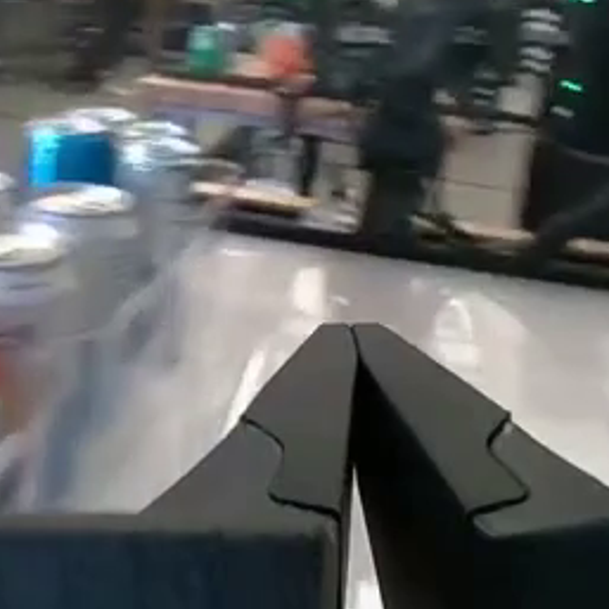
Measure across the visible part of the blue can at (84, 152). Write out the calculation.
True size ≈ 6.0 cm
Endpoints: (27, 152), (117, 152)
Size in the image = 117 − 27 = 90 px
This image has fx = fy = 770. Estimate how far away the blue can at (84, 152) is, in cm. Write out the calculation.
Distance = focal length × true size / size in the image = 770 × 6.0 / 90 = 51.3 cm
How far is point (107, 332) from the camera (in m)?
0.342
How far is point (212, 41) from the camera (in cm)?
210.3
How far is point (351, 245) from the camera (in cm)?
76.8
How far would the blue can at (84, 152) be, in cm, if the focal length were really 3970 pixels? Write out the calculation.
Distance = focal length × true size / size in the image = 3970 × 6.0 / 90 = 264.7 cm
